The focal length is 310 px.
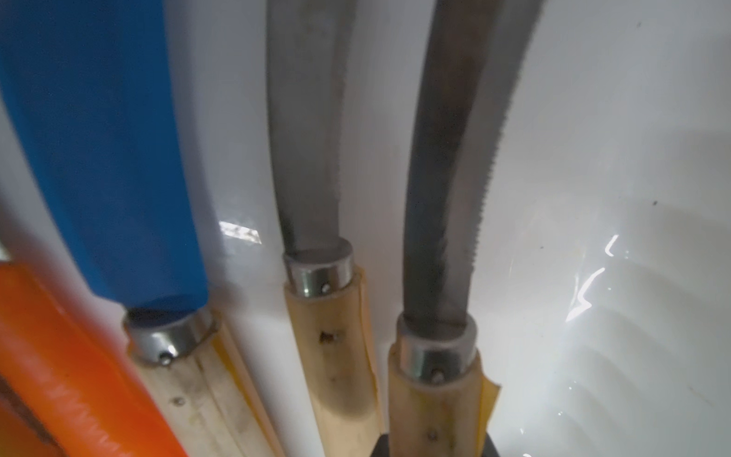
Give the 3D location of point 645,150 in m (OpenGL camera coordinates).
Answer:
(0.086, 0.023, -0.086)

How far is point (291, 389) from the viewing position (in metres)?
0.12

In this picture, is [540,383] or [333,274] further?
[540,383]

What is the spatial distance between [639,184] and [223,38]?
0.12 metres

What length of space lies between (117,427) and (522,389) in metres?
0.15

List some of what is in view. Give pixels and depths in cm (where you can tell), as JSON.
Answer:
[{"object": "orange handle", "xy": [66, 401], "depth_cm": 9.0}, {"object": "blue blade", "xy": [90, 136], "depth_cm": 7.0}, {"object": "grey-bladed sickle", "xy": [441, 256]}]

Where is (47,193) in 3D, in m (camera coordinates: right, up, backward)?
(-0.060, 0.006, -0.072)

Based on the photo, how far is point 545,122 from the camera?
83mm

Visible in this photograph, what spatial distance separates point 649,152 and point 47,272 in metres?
0.16

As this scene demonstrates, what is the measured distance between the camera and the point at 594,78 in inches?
3.12

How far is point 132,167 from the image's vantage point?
0.07 meters

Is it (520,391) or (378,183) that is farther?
(520,391)

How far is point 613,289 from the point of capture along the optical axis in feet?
0.33

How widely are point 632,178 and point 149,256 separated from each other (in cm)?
13.7

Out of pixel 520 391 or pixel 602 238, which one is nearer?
pixel 602 238

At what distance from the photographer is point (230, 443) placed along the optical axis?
94 millimetres

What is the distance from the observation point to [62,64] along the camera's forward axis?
6.5 centimetres

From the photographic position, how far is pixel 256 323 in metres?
0.10
